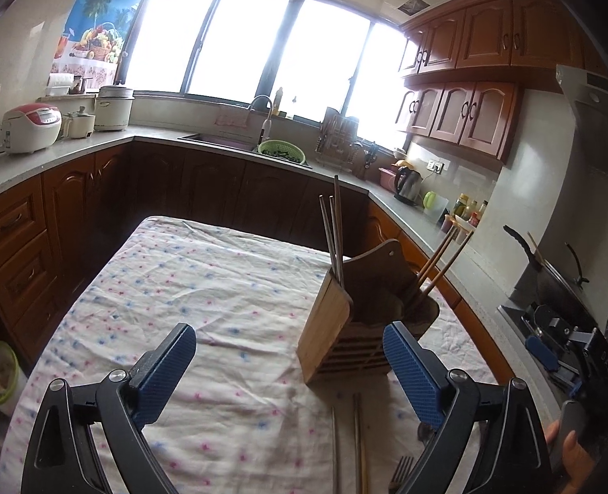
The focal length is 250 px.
In this image, the depth of the counter at (203, 296) is roughly 35.2 centimeters.
In this image, the depth of the wooden utensil holder at (349, 333) is roughly 23.9 centimeters.
In this image, the depth of the surface at (316, 427) is roughly 22.8 centimeters.
In this image, the depth of the surface at (400, 96) is roughly 166.9 centimeters.
In this image, the depth of the surface at (356, 217) is roughly 145.5 centimeters.
